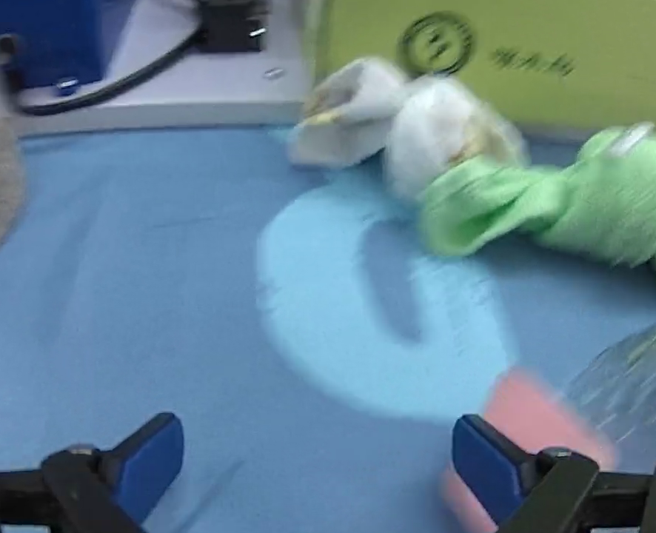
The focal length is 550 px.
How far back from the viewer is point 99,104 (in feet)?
0.805

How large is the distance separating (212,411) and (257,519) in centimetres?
3.9

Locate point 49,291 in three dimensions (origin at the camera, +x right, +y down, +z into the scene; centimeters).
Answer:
(-10.8, 0.9, 19.4)

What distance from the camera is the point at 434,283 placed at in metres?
0.216

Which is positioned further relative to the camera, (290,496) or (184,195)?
(184,195)

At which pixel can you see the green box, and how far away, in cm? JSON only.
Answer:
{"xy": [529, 42], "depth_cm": 22.9}

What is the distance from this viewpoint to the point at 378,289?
0.212 metres

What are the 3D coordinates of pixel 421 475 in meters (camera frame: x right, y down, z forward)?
(0.030, 0.067, 0.166)

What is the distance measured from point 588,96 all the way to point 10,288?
0.937 ft

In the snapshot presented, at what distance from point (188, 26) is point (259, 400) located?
9.13 inches

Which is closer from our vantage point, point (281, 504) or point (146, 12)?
point (281, 504)

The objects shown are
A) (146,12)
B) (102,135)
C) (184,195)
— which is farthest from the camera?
(146,12)

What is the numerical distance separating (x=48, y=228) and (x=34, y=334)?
0.053 m

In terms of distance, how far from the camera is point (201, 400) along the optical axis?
0.573 feet

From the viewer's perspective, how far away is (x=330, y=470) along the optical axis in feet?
0.541

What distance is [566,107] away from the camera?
261 mm

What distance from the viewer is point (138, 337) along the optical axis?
18.6 centimetres

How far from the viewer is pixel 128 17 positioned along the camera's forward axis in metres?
0.300
